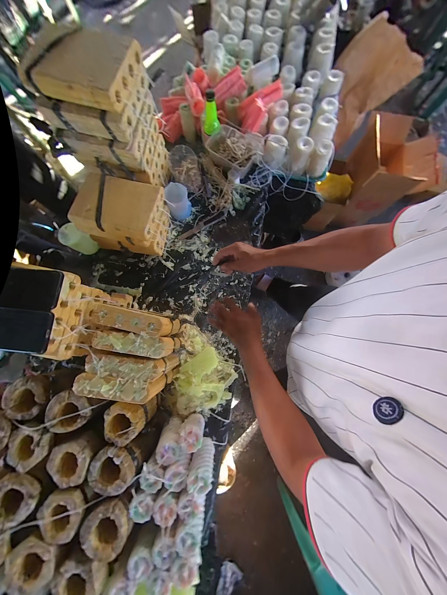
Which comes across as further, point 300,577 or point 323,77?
point 300,577

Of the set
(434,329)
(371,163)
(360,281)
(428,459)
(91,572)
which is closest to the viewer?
(428,459)

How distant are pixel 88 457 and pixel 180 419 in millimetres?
226

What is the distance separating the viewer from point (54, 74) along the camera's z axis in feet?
1.45

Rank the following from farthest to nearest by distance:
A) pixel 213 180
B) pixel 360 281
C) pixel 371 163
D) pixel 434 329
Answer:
pixel 371 163 → pixel 213 180 → pixel 360 281 → pixel 434 329

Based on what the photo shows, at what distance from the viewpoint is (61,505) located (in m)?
0.42

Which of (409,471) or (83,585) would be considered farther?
(83,585)

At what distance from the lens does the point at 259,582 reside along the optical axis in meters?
1.22

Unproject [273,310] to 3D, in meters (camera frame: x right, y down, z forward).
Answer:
(0.372, 0.095, 1.432)

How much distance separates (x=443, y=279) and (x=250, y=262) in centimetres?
35.2

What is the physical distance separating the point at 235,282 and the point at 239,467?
1324mm

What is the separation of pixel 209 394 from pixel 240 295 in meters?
0.32

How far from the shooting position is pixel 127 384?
41.1 centimetres

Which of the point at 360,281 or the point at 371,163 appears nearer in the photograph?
the point at 360,281

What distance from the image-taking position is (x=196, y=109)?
0.72 m

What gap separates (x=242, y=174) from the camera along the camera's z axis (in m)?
0.72

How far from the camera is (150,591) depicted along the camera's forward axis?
403 millimetres

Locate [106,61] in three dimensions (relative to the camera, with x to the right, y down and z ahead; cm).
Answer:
(-25.3, -51.0, 41.8)

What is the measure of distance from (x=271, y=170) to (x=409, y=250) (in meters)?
0.64

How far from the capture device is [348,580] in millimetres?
200

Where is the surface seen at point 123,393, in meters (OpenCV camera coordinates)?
(-0.212, 0.203, 0.408)

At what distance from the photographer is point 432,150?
113.3cm

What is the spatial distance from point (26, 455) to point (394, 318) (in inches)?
29.51
